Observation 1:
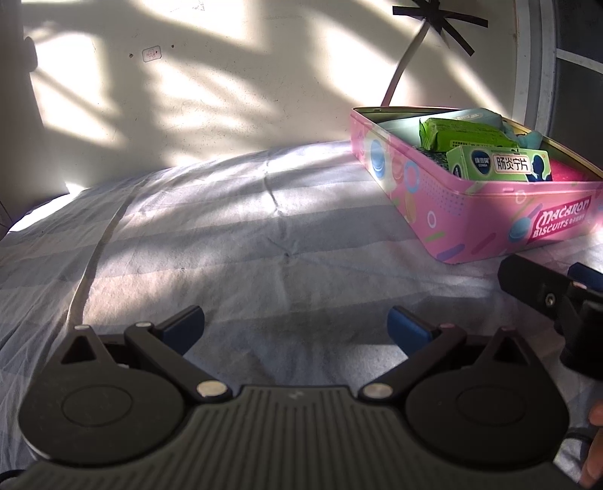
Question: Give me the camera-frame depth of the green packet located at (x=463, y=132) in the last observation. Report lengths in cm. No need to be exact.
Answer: 24 centimetres

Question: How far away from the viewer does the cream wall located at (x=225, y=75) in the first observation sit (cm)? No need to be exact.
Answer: 39 centimetres

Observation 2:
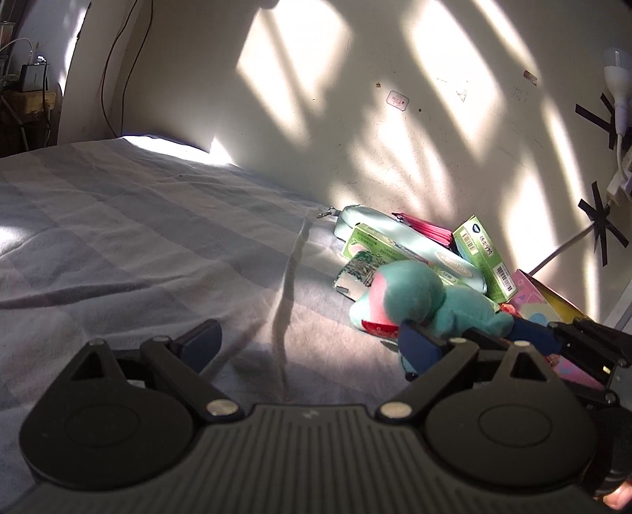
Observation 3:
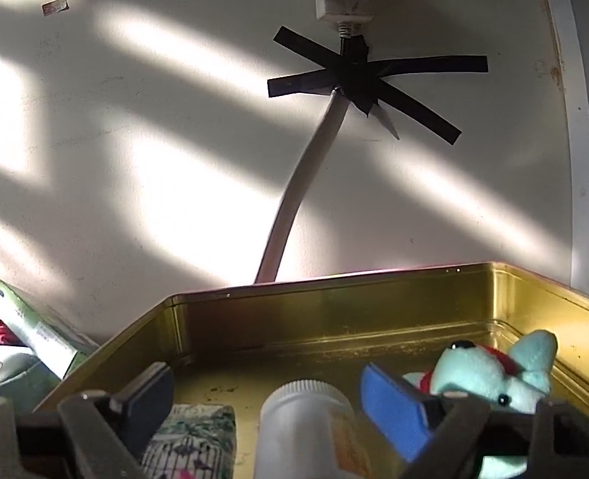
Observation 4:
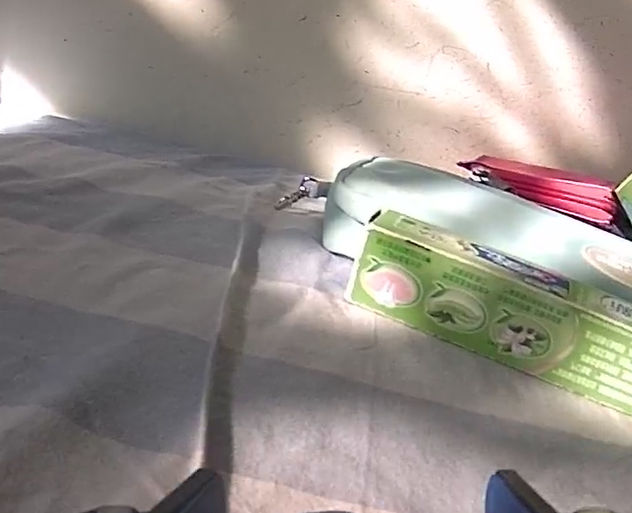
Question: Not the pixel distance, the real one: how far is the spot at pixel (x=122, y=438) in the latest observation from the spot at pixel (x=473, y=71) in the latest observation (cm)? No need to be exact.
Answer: 34 centimetres

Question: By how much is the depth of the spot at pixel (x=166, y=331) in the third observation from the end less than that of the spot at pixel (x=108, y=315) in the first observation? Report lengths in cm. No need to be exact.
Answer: 3 centimetres

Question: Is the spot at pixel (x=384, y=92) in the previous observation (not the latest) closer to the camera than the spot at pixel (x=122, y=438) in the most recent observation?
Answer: no

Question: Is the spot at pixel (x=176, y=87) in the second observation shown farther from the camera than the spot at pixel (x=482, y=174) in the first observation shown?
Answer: yes

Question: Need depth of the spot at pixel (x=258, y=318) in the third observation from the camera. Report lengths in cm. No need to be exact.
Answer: 39 centimetres

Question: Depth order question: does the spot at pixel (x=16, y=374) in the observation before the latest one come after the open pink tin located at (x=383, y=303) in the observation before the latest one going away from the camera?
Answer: no

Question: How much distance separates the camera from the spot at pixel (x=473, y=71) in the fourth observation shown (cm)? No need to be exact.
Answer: 42 centimetres

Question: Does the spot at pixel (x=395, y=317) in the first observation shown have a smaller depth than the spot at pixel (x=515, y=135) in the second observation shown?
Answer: yes

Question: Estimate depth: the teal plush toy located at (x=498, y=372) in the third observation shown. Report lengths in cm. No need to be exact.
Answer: 17 centimetres

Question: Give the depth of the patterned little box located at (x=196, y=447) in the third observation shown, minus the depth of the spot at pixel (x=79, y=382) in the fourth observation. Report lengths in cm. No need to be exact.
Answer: -3 centimetres

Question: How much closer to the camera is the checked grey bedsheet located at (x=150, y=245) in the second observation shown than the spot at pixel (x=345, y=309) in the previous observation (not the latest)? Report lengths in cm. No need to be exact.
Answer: 17 centimetres

